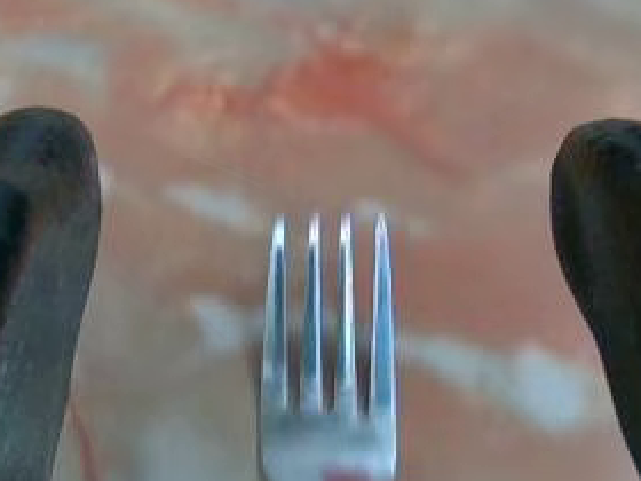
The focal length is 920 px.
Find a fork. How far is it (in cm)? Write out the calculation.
Pixel: (328, 434)
Opposite edges: (266, 479), (392, 479)
Span in the image = 392 - 266 = 126 px
Physical span ≈ 1.9 cm
Distance from the camera = focal length * physical span / span in the image = 920 * 1.9 / 126 = 13.9 cm
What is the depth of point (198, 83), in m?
0.209
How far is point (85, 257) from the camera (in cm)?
8.9
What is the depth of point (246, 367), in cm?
15.5
